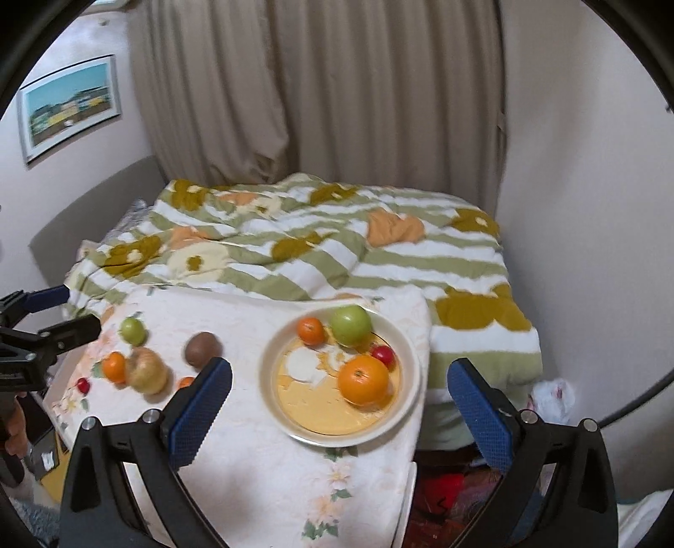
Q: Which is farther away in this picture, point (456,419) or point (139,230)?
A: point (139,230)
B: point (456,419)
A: A
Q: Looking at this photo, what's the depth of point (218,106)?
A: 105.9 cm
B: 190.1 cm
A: A
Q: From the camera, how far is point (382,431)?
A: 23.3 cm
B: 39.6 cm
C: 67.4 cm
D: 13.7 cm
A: A
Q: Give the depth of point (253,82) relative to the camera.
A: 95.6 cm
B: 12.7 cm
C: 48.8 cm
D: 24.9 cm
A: A
